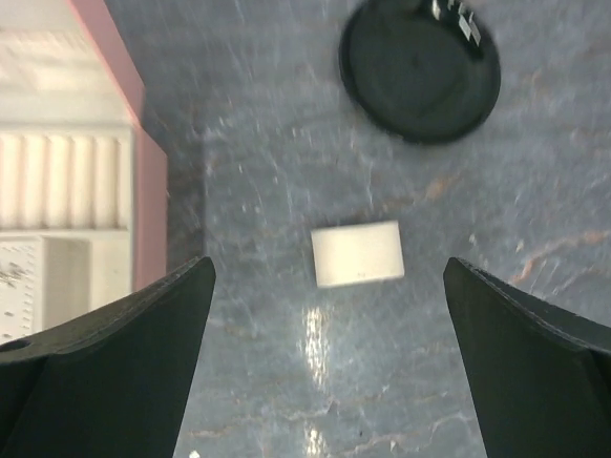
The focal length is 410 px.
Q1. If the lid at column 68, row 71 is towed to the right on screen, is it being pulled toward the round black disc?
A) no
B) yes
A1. B

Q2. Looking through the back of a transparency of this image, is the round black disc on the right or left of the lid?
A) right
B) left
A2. B

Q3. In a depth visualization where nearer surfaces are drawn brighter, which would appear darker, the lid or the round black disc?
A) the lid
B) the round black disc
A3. B

